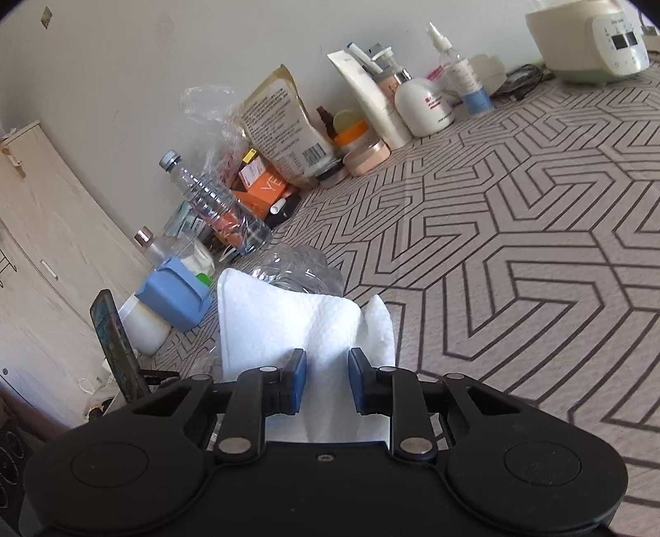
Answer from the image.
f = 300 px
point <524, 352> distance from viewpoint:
11.4 centimetres
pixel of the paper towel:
<289, 331>
